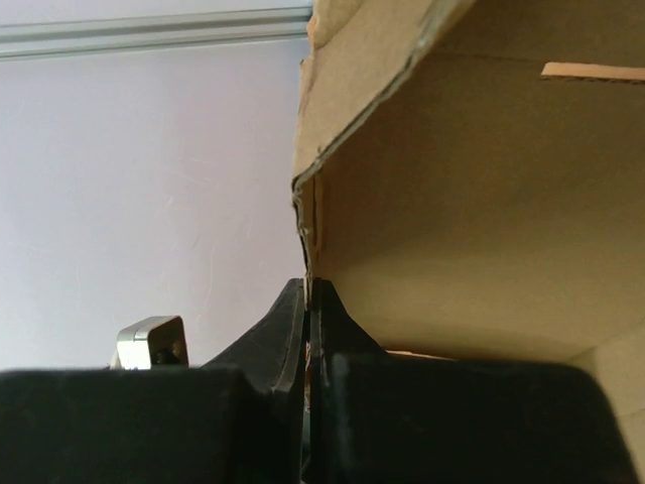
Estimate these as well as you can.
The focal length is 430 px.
Q1. How far off is the spot at pixel (270, 115) from whoever took this picture, in centimetres? Just the number.
A1. 60.6

Q2. Can you tell how far the spot at pixel (218, 153) is from the camera, in centimetres? Just the number.
A2. 59.4

Q3. What is the distance between the spot at pixel (218, 153) and the spot at pixel (278, 342), measured point to point, in centimetres? Just the number.
A3. 54.1

Q4. From this vantage point, how far off is the spot at pixel (278, 342), in centimetres? Just the number.
A4. 9.0

Q5. Is it more than 99 cm from the camera to the spot at pixel (111, 296)? Return a boolean.
A5. False

Q6. Work out how far the spot at pixel (82, 347) is from the camera's viewpoint. [centimetres] Just the number.
A6. 57.3

